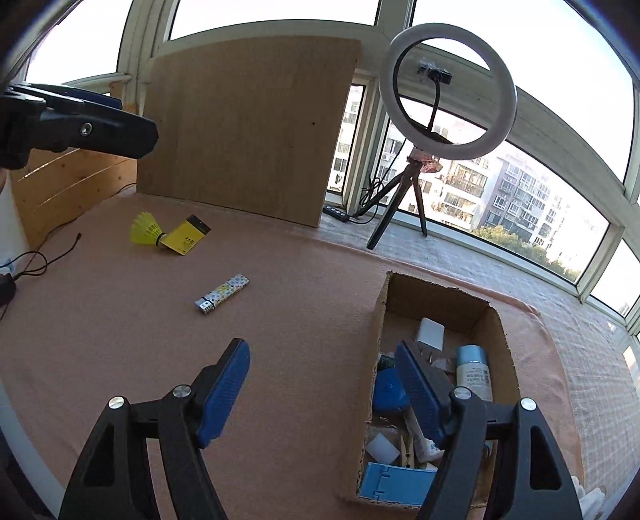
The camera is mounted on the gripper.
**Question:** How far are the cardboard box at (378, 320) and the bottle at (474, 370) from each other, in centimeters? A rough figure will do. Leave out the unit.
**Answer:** 13

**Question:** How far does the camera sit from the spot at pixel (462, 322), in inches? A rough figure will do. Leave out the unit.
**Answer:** 12

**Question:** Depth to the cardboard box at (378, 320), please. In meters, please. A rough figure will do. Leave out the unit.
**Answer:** 0.25

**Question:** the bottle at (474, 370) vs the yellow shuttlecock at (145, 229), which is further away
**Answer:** yellow shuttlecock

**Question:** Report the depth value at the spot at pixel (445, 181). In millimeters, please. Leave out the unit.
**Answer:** 524

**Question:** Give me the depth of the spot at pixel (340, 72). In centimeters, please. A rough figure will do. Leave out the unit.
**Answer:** 34

